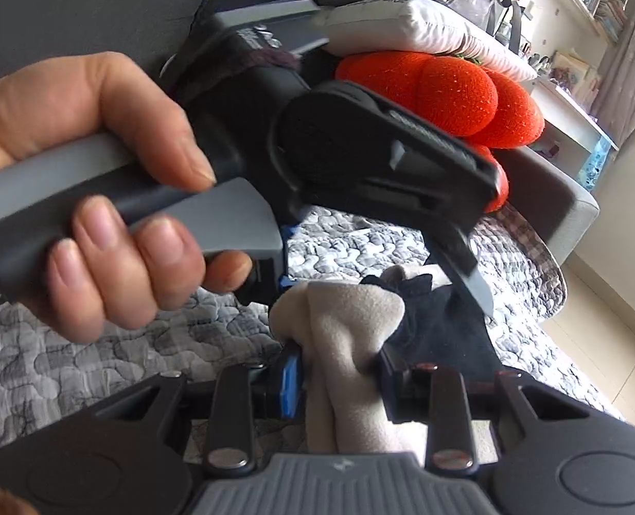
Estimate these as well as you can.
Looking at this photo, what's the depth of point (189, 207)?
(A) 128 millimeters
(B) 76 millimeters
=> (A) 128 millimeters
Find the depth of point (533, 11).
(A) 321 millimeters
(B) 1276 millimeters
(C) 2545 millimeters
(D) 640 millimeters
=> (B) 1276 millimeters
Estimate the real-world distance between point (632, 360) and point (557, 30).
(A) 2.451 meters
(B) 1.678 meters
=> (B) 1.678 meters
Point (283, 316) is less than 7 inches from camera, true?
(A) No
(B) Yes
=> (B) Yes
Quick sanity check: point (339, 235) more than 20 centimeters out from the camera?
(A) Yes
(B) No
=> (A) Yes
